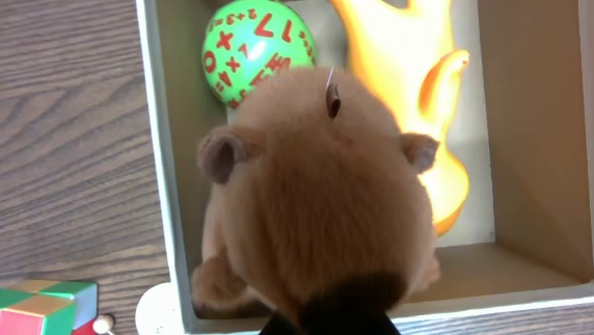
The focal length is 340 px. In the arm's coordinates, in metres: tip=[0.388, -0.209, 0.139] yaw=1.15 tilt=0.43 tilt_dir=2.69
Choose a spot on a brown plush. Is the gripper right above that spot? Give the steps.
Brown plush: pixel (319, 234)
Spot straight below the gripper: (330, 307)
Gap right in the picture ≈ -0.003 m
Gap up in the picture ≈ 0.024 m
Picture right, in the arm's axes = (cos(yaw), sin(yaw)) = (cos(1.15), sin(1.15)) = (0.408, 0.913)
Picture up, in the arm's axes = (-sin(yaw), cos(yaw)) = (-0.913, 0.408)
Move = gap right × picture right + gap up × picture up = -0.003 × (0.408, 0.913) + 0.024 × (-0.913, 0.408) = (-0.023, 0.007) m
Target = tip + move = (0.388, -0.209) + (-0.023, 0.007) = (0.365, -0.202) m
Length of the move = √((-0.023)² + 0.007²) = 0.024 m
Lined up (within 0.02 m)? 0.024 ≥ 0.02, so no
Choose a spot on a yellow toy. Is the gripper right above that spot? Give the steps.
Yellow toy: pixel (407, 62)
Spot straight below the gripper: (330, 307)
Gap right in the picture ≈ 0.039 m
Gap up in the picture ≈ 0.096 m
Picture right, in the arm's axes = (cos(yaw), sin(yaw)) = (cos(1.15), sin(1.15)) = (0.408, 0.913)
Picture up, in the arm's axes = (-sin(yaw), cos(yaw)) = (-0.913, 0.408)
Move = gap right × picture right + gap up × picture up = 0.039 × (0.408, 0.913) + 0.096 × (-0.913, 0.408) = (-0.072, 0.075) m
Target = tip + move = (0.388, -0.209) + (-0.072, 0.075) = (0.316, -0.134) m
Length of the move = √((-0.072)² + 0.075²) = 0.104 m
Lined up (within 0.02 m)? 0.104 ≥ 0.02, so no
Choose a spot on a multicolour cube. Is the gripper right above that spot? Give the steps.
Multicolour cube: pixel (47, 307)
Spot straight below the gripper: (330, 307)
Gap right in the picture ≈ -0.170 m
Gap up in the picture ≈ -0.043 m
Picture right, in the arm's axes = (cos(yaw), sin(yaw)) = (cos(1.15), sin(1.15)) = (0.408, 0.913)
Picture up, in the arm's axes = (-sin(yaw), cos(yaw)) = (-0.913, 0.408)
Move = gap right × picture right + gap up × picture up = -0.170 × (0.408, 0.913) + (-0.043) × (-0.913, 0.408) = (-0.030, -0.173) m
Target = tip + move = (0.388, -0.209) + (-0.030, -0.173) = (0.358, -0.382) m
Length of the move = √((-0.030)² + (-0.173)²) = 0.176 m
Lined up (within 0.02 m)? 0.176 ≥ 0.02, so no
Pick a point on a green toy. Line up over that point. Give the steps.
Green toy: pixel (260, 41)
Spot straight below the gripper: (330, 307)
Gap right in the picture ≈ -0.036 m
Gap up in the picture ≈ 0.105 m
Picture right, in the arm's axes = (cos(yaw), sin(yaw)) = (cos(1.15), sin(1.15)) = (0.408, 0.913)
Picture up, in the arm's axes = (-sin(yaw), cos(yaw)) = (-0.913, 0.408)
Move = gap right × picture right + gap up × picture up = -0.036 × (0.408, 0.913) + 0.105 × (-0.913, 0.408) = (-0.111, 0.010) m
Target = tip + move = (0.388, -0.209) + (-0.111, 0.010) = (0.277, -0.199) m
Length of the move = √((-0.111)² + 0.010²) = 0.111 m
Lined up to begin with (within 0.02 m)? 0.111 ≥ 0.02, so no
